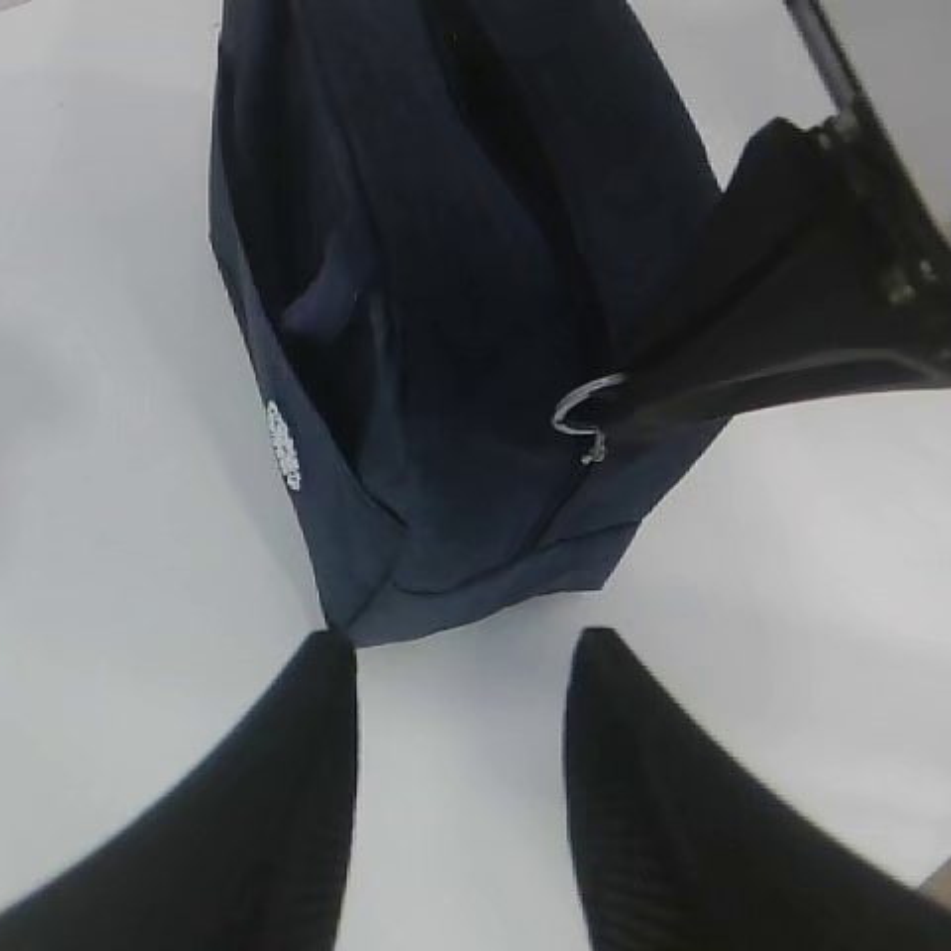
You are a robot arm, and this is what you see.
From the end effector fingertips to the lunch bag @ (426,298) it is 14.0 cm.
